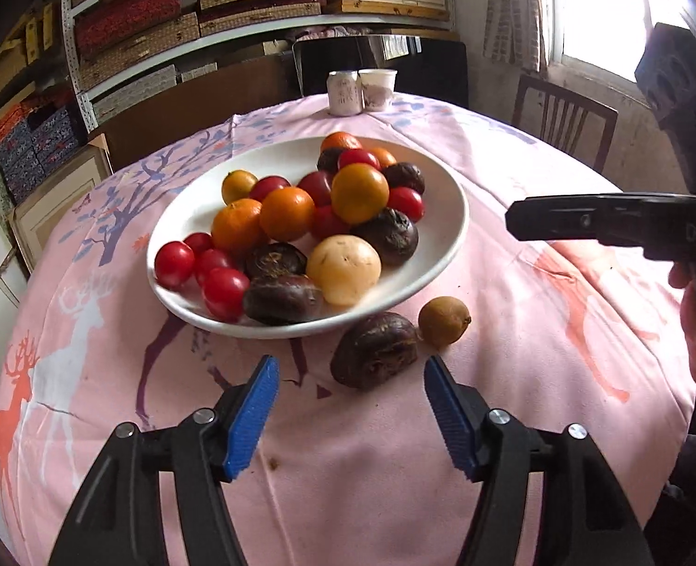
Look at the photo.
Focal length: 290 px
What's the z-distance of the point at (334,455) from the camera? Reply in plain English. Seen from the camera, the point at (334,455) lies at a depth of 11.7 centimetres.
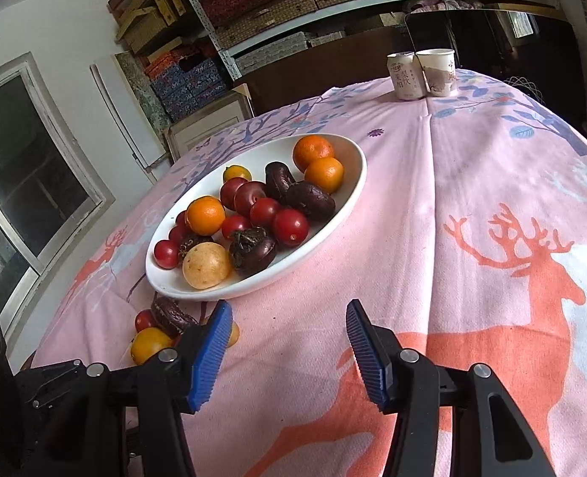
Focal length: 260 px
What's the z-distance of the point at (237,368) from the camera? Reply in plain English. Seen from the camera, the point at (237,368) lies at a depth of 15.4 centimetres.
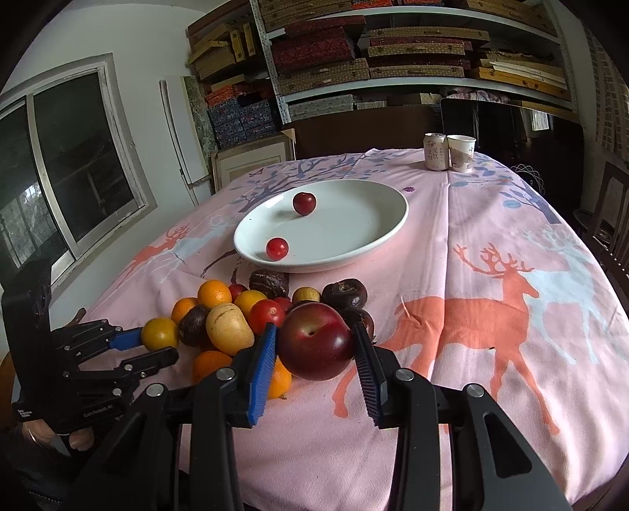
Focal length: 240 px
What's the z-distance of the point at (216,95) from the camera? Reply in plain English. Seen from the camera, the point at (216,95) lies at a depth of 133.7 centimetres.
